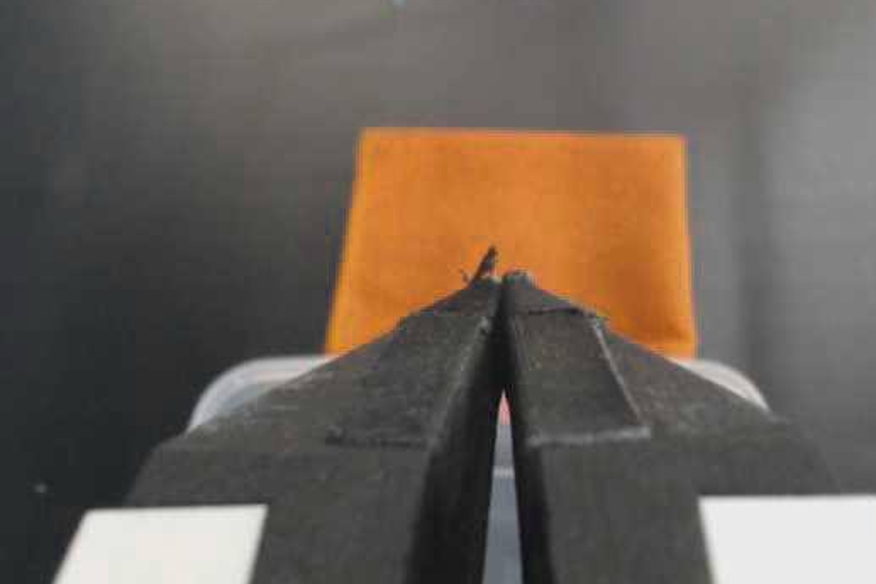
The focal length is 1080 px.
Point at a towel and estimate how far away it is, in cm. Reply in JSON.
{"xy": [515, 220], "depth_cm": 51.2}
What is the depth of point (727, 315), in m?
0.486
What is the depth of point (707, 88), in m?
0.558
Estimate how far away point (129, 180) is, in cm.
54.1
